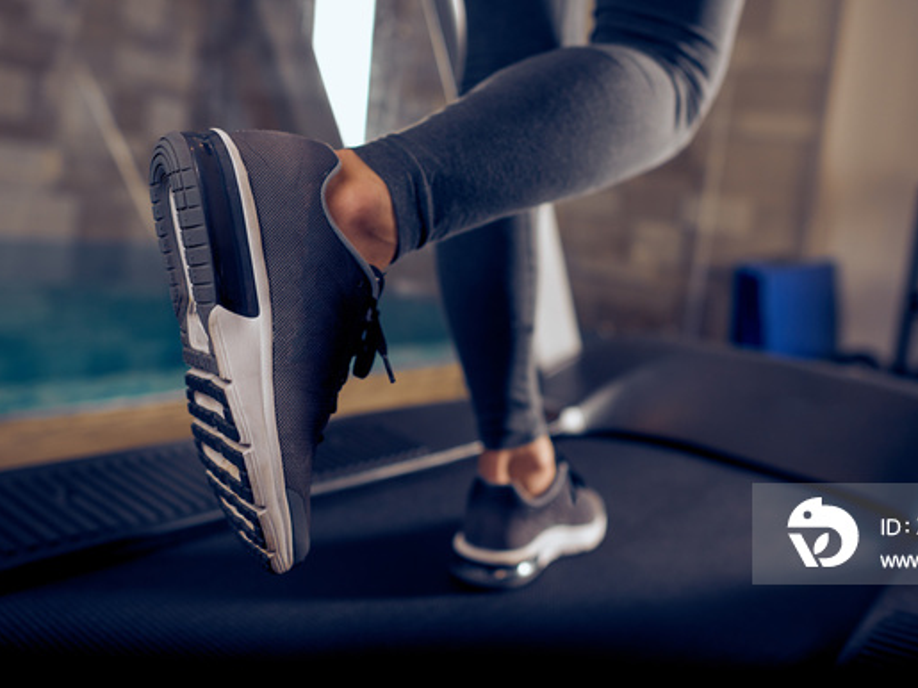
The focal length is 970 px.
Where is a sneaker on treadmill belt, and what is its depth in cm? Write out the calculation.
Location: (261, 316)
Edge pixels: (243, 134), (286, 569)
Size in the image = √((286 - 243)² + (569 - 134)²) = 437 px
True size ≈ 25.0 cm
Distance = focal length × true size / size in the image = 970 × 25.0 / 437 = 55.5 cm
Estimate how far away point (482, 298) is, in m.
0.702
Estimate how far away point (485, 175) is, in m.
0.547
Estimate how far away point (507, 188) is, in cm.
55.2
